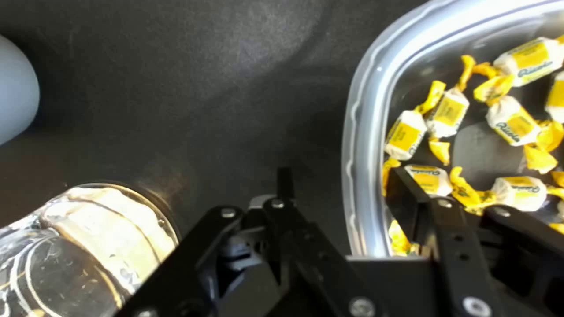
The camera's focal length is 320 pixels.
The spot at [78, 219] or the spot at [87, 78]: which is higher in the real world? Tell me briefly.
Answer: Of the spot at [78, 219] and the spot at [87, 78], the spot at [78, 219] is higher.
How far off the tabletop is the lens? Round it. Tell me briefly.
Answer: The camera is 0.18 metres above the tabletop.
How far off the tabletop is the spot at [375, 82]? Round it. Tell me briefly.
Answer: Relative to the tabletop, the height of the spot at [375, 82] is 0.05 metres.
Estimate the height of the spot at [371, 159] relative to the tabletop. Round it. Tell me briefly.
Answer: Relative to the tabletop, the height of the spot at [371, 159] is 0.05 metres.
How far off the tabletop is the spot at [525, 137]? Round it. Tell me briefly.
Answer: Relative to the tabletop, the height of the spot at [525, 137] is 0.02 metres.
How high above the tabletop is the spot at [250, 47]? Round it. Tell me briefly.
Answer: The spot at [250, 47] is 0.00 metres above the tabletop.
